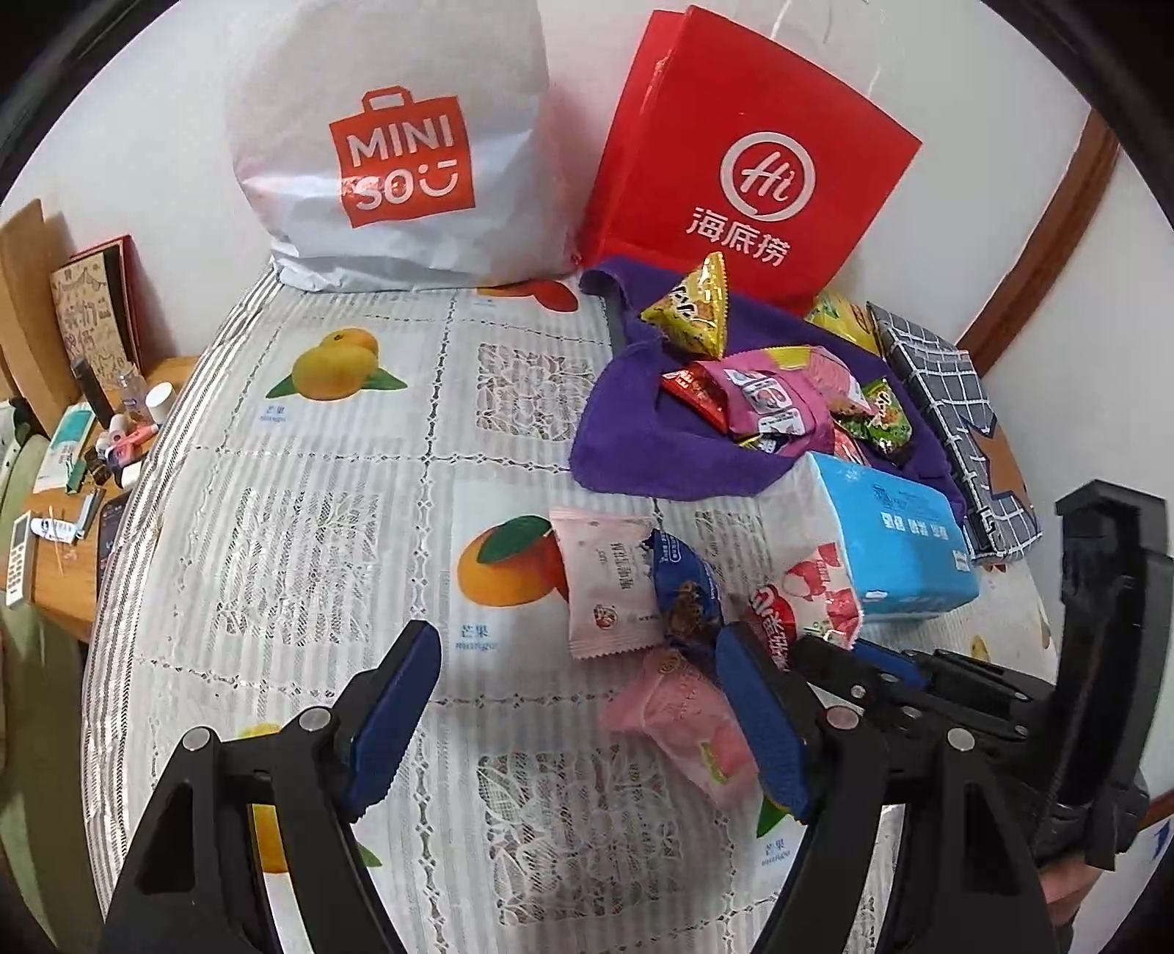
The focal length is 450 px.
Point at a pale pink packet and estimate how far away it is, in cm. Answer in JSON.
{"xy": [605, 555], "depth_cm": 20.1}
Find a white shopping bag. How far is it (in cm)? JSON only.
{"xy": [393, 144], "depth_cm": 19.4}
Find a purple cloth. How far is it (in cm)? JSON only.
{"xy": [637, 442], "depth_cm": 22.6}
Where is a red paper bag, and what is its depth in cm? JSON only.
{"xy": [743, 150], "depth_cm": 24.9}
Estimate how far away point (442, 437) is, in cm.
23.3
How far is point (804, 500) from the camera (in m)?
0.226
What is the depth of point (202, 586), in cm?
15.2
